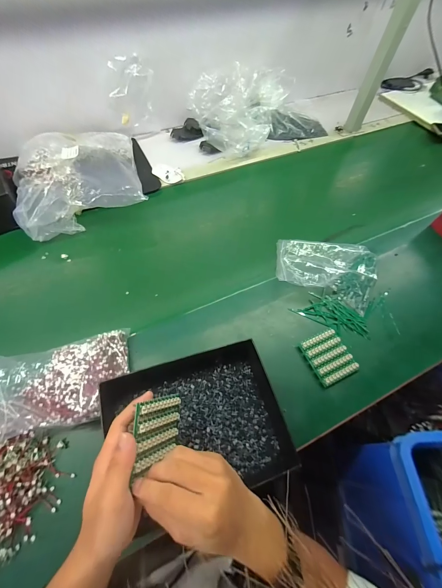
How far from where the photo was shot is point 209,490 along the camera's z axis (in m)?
0.225

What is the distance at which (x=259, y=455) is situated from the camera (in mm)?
381

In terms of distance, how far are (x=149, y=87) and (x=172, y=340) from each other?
0.747 m

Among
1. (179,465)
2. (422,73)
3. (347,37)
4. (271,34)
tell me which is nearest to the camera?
(179,465)

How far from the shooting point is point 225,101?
78.1cm

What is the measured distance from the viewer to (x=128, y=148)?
0.752 m

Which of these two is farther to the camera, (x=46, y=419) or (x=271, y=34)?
(x=271, y=34)

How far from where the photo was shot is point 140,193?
0.592 m

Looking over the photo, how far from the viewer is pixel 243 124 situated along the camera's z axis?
2.545ft

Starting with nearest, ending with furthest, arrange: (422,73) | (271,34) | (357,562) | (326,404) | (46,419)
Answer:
1. (46,419)
2. (326,404)
3. (357,562)
4. (271,34)
5. (422,73)

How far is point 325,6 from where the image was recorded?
824 mm

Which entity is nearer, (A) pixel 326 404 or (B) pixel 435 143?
(A) pixel 326 404

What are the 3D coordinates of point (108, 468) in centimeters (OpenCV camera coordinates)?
(-10.7, 16.7, 24.4)

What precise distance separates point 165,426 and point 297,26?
3.978ft

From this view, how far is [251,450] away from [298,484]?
726 millimetres

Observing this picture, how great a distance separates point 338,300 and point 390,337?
123 mm

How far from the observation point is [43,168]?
2.203 feet

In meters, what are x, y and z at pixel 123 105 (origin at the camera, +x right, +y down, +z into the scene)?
(-0.287, -0.555, 0.755)

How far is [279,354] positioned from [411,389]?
552 millimetres

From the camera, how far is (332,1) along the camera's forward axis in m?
0.820

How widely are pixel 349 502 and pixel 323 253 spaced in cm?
63.3

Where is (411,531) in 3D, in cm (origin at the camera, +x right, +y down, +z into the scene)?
(33.4, 41.8, 45.1)

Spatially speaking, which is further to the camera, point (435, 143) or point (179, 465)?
point (435, 143)
